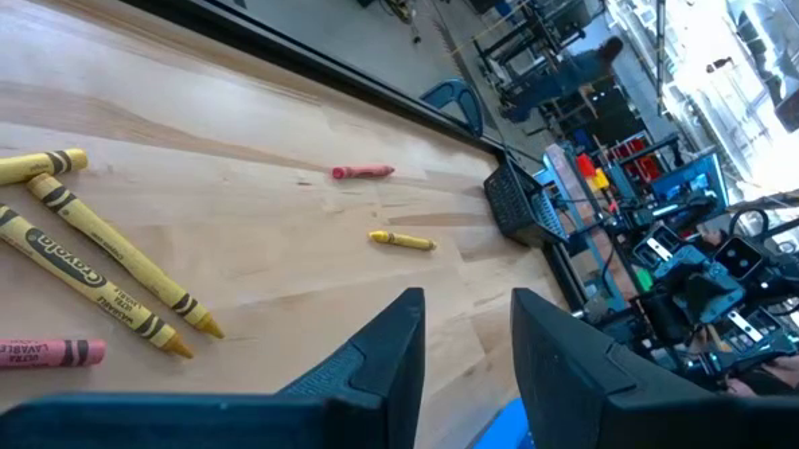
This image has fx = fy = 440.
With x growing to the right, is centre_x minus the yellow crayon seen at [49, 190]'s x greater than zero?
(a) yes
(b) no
(a)
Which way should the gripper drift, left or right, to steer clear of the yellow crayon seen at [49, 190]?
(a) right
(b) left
(a)
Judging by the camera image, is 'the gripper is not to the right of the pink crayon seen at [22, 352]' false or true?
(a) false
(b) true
(a)
